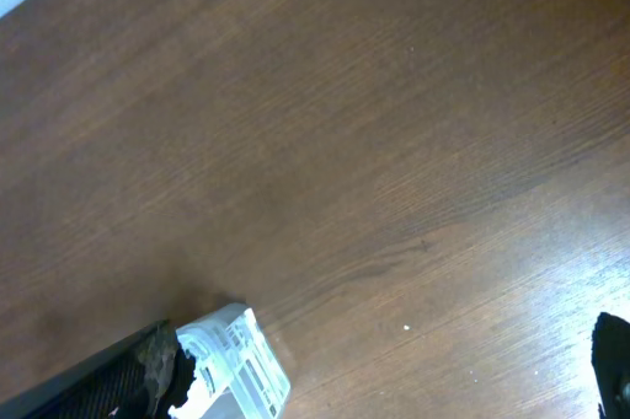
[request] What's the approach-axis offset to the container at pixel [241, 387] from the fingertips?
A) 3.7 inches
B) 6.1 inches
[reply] B
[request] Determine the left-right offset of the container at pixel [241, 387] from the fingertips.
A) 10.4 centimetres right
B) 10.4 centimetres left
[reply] B
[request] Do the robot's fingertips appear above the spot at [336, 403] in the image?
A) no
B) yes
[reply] B
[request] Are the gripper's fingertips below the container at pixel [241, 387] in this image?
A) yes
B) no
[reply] B
